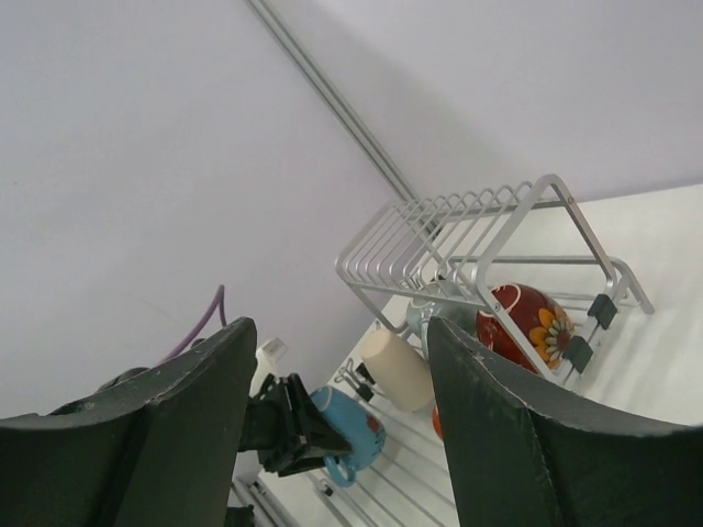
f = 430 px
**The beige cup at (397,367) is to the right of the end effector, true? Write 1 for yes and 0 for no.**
1

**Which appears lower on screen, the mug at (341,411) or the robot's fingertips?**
The mug at (341,411) is lower in the photo.

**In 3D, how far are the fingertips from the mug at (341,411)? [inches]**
Something like 17.4 inches.

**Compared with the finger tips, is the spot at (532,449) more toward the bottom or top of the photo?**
The spot at (532,449) is closer to the bottom edge than the finger tips.

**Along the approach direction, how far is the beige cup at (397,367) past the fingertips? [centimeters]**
The beige cup at (397,367): 18.3 centimeters.

